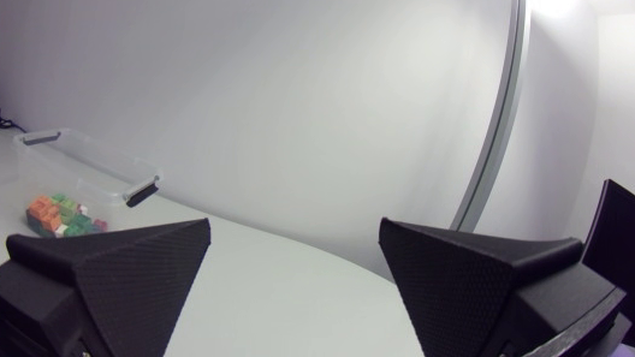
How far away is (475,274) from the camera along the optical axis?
0.054 meters

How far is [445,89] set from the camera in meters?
0.811

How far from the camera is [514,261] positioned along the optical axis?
4.4 cm

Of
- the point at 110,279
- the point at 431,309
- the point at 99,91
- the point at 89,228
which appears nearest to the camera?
the point at 110,279

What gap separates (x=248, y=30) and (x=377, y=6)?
0.396 metres

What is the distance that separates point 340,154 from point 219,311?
21.56 inches

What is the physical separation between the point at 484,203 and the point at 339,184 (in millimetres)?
432

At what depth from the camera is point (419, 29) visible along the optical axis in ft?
2.430

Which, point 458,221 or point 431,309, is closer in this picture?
point 431,309

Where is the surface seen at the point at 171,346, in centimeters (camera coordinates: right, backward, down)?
(-20.1, -29.6, 24.8)

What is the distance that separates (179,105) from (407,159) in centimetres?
71.1

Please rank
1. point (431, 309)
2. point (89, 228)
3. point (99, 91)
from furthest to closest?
point (99, 91) > point (89, 228) > point (431, 309)

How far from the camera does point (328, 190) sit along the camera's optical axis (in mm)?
828

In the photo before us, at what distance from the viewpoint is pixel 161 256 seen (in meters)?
0.064

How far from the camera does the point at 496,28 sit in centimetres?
78.6

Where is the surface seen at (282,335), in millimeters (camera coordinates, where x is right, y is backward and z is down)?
(-57, -421, 278)

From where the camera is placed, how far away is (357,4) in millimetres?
688

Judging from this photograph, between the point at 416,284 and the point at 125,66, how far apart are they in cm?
88.0

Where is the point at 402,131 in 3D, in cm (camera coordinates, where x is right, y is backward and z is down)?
(26.7, -82.1, -14.3)

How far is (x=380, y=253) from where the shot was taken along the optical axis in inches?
36.39

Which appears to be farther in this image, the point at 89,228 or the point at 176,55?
the point at 176,55

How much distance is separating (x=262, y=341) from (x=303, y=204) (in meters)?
0.478
